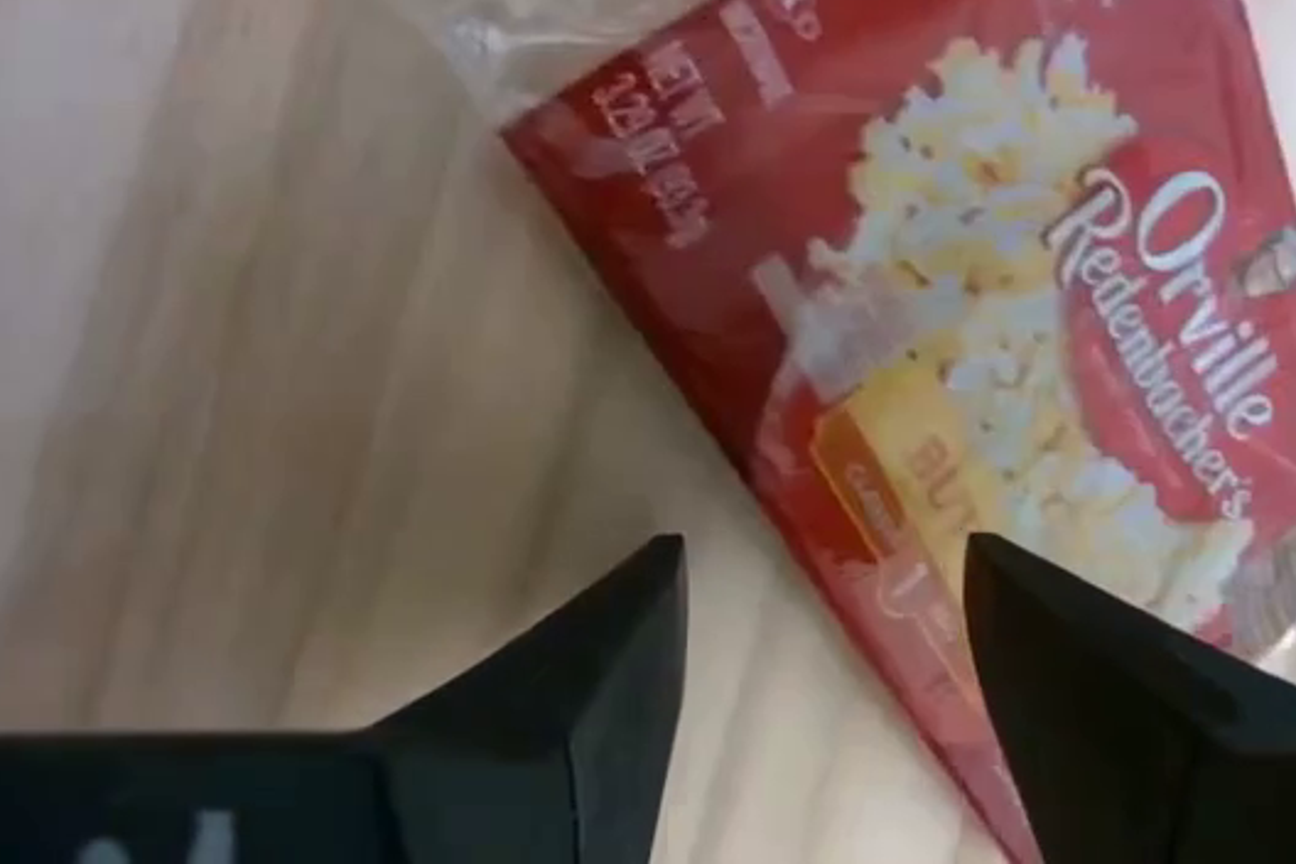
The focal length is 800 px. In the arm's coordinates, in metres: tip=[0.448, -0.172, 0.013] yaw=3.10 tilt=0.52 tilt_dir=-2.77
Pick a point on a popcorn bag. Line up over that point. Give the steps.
Popcorn bag: at (916, 190)
Spot straight below the gripper: (817, 551)
Offset right in the picture ≈ 0.010 m
Offset up in the picture ≈ 0.050 m
Picture right, in the arm's axes = (cos(yaw), sin(yaw)) = (cos(3.10), sin(3.10)) = (-0.999, 0.042)
Picture up, in the arm's axes = (-sin(yaw), cos(yaw)) = (-0.042, -0.999)
Move = offset right × picture right + offset up × picture up = 0.010 × (-0.999, 0.042) + 0.050 × (-0.042, -0.999) = (-0.012, -0.050) m
Goal = tip + move = (0.448, -0.172) + (-0.012, -0.050) = (0.436, -0.222) m
Length of the move = √((-0.012)² + (-0.050)²) = 0.051 m
Lined up to begin with (within 0.02 m)? 0.051 ≥ 0.02, so no
